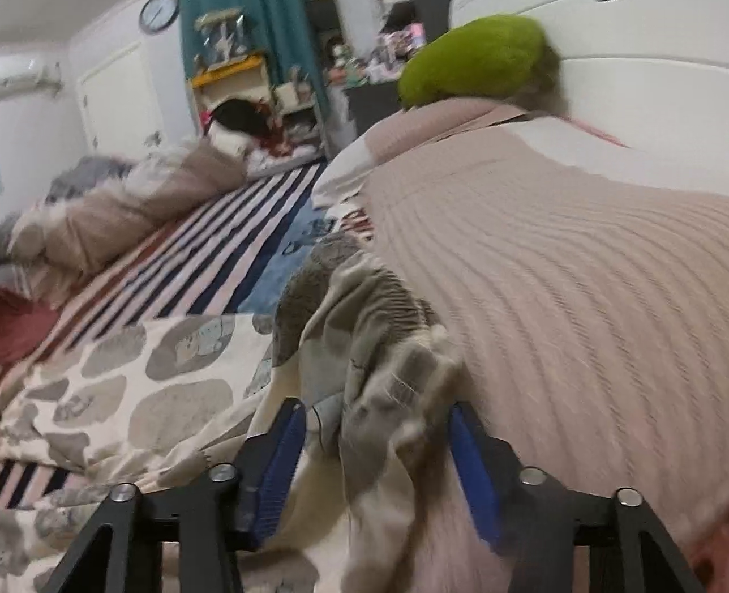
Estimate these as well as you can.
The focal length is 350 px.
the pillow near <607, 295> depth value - 13 cm
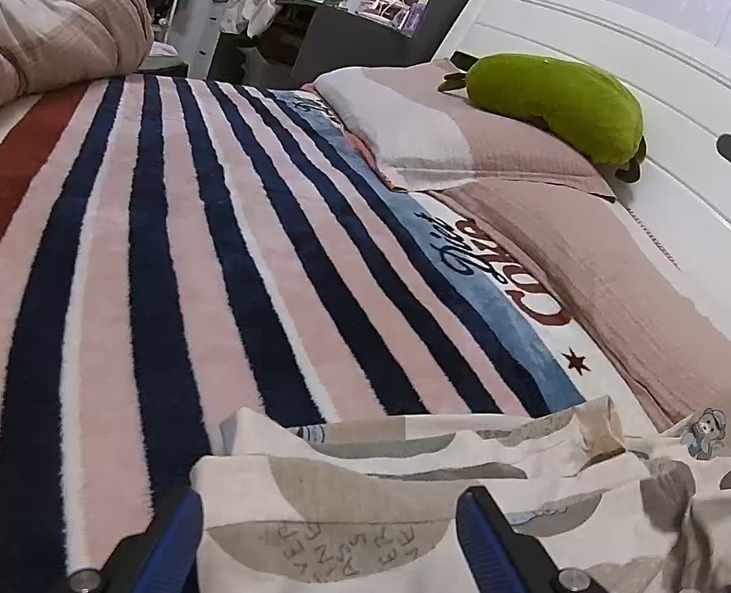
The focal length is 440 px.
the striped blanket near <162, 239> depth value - 31 cm
